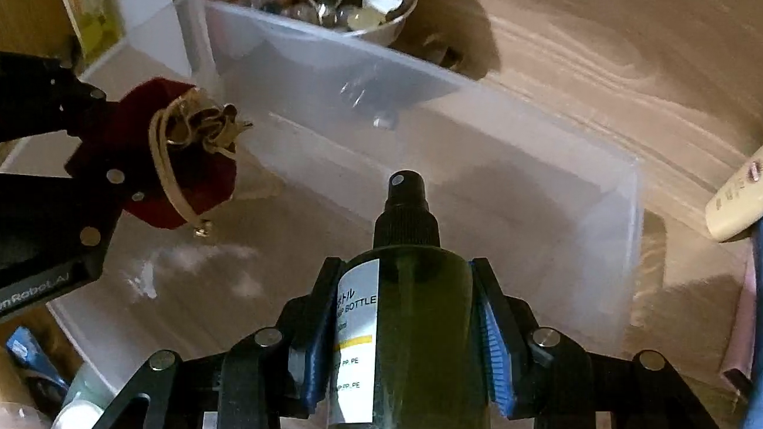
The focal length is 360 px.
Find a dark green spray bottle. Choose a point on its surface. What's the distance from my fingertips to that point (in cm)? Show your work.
Where the fingertips would meet: pixel (406, 280), depth ≈ 12.9 cm
Dark green spray bottle: pixel (407, 368), depth ≈ 7.1 cm
Forward = object depth - fingertip depth = 7.1 - 12.9 = -5.8 cm
Right of the fingertips ≈ 0.0 cm
Down from the fingertips ≈ 0.4 cm
Distance = √(forward² + right² + down²) = √((-5.8)² + 0.0² + 0.4²) = 5.8 cm
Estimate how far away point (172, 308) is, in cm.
14.5
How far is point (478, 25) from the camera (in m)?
0.240
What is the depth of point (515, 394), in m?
0.062
